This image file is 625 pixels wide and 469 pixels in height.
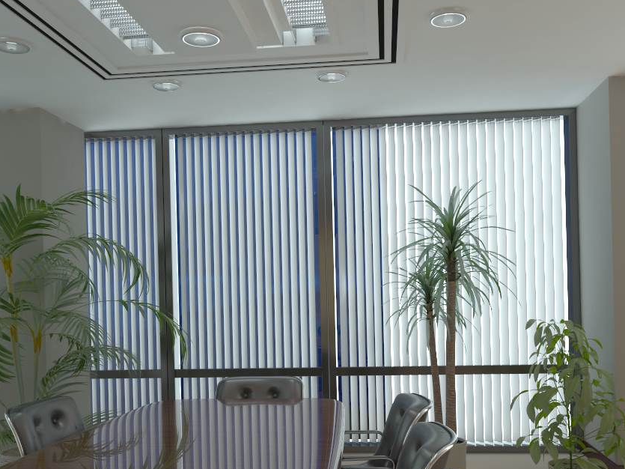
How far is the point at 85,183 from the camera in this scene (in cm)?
651

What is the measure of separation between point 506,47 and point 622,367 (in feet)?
8.18

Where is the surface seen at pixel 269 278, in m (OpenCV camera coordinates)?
(-0.40, 0.41, 6.17)

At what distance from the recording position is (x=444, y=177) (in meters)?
6.10

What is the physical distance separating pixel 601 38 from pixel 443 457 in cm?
304

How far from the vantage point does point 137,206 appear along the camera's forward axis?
640 cm

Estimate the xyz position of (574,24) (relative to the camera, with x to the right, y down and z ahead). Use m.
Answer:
(1.57, -1.25, 4.06)

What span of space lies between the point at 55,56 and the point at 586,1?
3246mm

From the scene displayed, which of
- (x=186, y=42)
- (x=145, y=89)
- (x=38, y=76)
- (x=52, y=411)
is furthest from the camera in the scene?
(x=145, y=89)

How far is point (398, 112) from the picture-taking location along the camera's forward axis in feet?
19.5

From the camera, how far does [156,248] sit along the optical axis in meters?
6.33

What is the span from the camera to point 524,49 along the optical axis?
447 centimetres

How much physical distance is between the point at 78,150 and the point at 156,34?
2.72 m

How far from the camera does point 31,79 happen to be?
4845 mm

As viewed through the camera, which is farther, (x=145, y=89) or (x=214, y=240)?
(x=214, y=240)

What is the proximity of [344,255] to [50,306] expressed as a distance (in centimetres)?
259

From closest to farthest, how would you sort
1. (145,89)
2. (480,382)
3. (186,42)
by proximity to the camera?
(186,42)
(145,89)
(480,382)

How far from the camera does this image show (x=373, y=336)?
6.01m

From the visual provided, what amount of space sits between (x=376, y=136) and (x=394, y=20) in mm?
2253

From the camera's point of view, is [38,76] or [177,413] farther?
[38,76]

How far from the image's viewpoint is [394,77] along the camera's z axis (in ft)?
16.3

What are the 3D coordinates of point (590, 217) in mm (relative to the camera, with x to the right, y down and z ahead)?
(2306, -137, 5470)
